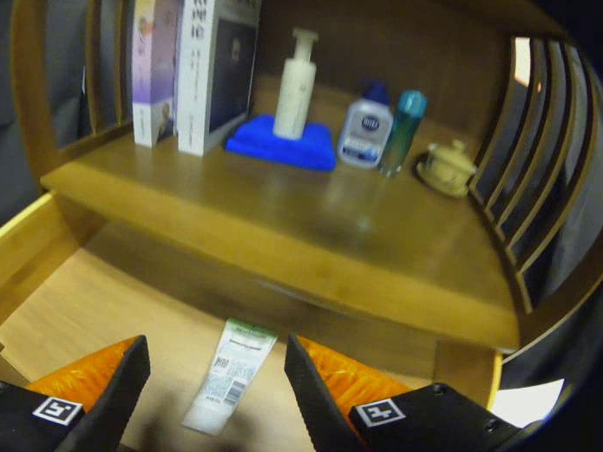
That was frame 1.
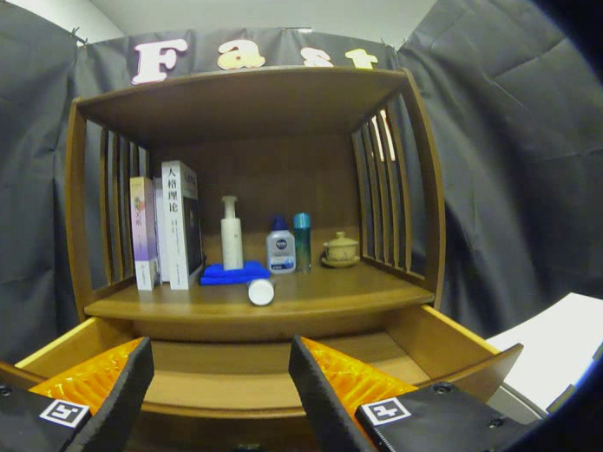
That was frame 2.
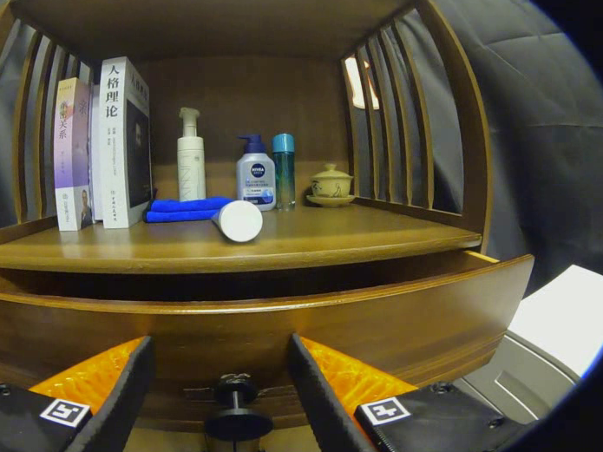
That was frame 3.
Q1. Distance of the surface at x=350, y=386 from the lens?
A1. 9.6 centimeters

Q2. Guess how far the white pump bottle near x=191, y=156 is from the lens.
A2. 39.6 centimeters

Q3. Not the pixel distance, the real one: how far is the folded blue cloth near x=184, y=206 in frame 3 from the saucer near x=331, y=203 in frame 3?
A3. 24.8 centimeters

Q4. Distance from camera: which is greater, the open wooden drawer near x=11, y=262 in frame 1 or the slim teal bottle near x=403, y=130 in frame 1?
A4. the slim teal bottle

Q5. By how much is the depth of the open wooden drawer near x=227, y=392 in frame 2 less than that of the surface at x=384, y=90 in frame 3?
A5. 11.5 centimeters

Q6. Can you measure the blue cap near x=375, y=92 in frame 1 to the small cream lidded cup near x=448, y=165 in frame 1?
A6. 15.0 centimeters

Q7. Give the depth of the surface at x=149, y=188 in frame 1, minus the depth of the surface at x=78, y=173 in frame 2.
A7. -8.8 centimeters

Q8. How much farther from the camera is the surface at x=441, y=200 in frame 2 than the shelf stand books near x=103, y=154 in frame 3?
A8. 11.0 centimeters

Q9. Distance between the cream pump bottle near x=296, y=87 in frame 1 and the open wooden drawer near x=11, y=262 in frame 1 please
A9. 40.9 centimeters

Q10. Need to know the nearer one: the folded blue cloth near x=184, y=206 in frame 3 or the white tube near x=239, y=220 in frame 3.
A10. the white tube

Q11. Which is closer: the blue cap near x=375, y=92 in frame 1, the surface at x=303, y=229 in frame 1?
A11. the surface at x=303, y=229 in frame 1

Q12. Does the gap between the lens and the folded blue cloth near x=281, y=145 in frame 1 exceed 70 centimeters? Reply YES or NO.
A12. NO

